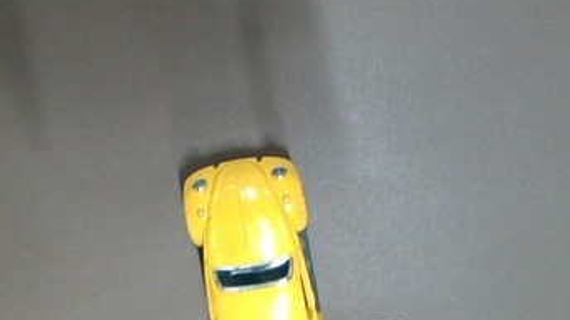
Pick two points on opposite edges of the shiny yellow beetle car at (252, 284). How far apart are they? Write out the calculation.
True span ≈ 4.1 cm
Edges: (206, 292), (314, 274)
Apparent span = sqrt((314 - 206)^2 + (292 - 274)^2) = 109 px
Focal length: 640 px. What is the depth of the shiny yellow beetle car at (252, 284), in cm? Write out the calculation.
Depth = focal length * true span / apparent span = 640 * 4.1 / 109 = 24.1 cm
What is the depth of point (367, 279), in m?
0.27
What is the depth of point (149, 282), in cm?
27.1
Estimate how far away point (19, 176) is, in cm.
26.4
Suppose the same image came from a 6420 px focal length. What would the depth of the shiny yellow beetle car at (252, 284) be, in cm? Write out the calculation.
Depth = focal length * true span / apparent span = 6420 * 4.1 / 109 = 241.5 cm
